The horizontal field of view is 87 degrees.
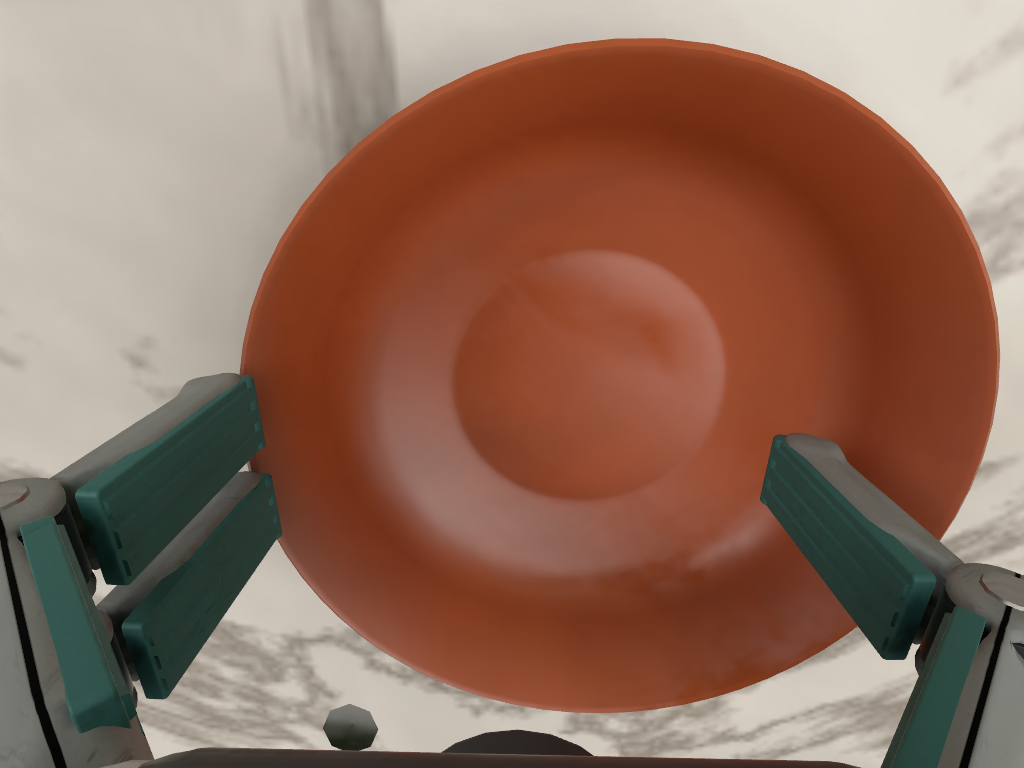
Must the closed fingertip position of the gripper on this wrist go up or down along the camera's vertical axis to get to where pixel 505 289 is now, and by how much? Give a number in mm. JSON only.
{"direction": "up", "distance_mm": 48}

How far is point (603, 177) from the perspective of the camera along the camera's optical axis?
143 millimetres

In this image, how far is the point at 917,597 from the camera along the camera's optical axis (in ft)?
0.277

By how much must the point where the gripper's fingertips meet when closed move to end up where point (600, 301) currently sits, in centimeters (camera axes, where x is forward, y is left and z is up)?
(3.4, -2.6, 4.4)

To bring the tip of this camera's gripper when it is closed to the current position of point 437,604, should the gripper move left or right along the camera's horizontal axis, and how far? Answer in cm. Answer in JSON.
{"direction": "left", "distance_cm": 2.6}

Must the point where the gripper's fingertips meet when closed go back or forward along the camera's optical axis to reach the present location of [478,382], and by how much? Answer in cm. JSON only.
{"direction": "forward", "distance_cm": 4.6}

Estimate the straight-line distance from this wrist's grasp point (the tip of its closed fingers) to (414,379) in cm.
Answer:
5.6

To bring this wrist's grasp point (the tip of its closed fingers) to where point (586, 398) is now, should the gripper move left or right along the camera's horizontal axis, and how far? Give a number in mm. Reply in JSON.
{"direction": "right", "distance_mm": 24}

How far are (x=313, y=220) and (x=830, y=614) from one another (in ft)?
0.566

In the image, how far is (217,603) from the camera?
0.363ft

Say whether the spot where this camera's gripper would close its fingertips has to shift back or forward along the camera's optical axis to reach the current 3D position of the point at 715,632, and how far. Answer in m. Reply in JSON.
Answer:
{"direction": "forward", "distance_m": 0.041}

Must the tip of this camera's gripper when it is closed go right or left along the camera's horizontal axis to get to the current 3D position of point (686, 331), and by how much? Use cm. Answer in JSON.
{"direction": "right", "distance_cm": 5.3}

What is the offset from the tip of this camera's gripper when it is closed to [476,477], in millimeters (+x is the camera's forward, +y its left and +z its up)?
(58, 14, -14)

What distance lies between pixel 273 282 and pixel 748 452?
151 mm

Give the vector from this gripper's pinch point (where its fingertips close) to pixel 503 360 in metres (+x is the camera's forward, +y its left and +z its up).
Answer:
(0.043, 0.004, 0.027)

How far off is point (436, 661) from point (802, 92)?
17.2cm

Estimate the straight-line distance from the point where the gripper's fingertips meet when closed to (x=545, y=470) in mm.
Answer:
60

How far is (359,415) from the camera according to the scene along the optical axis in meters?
0.168

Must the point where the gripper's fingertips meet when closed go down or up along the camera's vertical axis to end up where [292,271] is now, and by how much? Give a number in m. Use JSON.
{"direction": "up", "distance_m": 0.044}

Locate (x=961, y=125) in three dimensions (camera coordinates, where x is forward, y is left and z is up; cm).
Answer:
(15.2, -12.7, 7.3)
